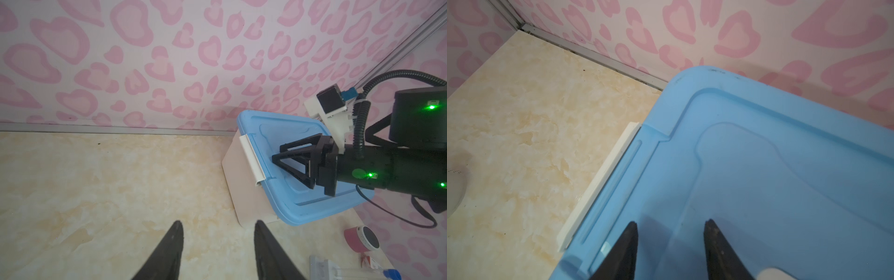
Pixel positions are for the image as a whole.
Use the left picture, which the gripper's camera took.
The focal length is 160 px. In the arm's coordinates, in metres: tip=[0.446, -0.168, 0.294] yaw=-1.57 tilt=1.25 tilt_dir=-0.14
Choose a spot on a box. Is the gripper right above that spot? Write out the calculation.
Box: pixel (242, 193)
Spot straight below the gripper: (157, 276)
Gap right in the picture ≈ 0.153 m
Gap up in the picture ≈ 0.141 m
Picture right, in the arm's axes = (cos(yaw), sin(yaw)) = (cos(-1.57), sin(-1.57)) = (0.001, -1.000)
Picture up, in the arm's axes = (-sin(yaw), cos(yaw)) = (1.000, 0.001)
Move = gap right · picture right + gap up · picture up = 0.153 · (0.001, -1.000) + 0.141 · (1.000, 0.001) = (0.141, -0.153) m
Target = tip + move = (0.446, -0.168) + (0.141, -0.153) = (0.587, -0.321) m
Distance to move = √(0.141² + (-0.153)²) = 0.208 m
Lined up (within 0.02 m)? 0.208 ≥ 0.02, so no
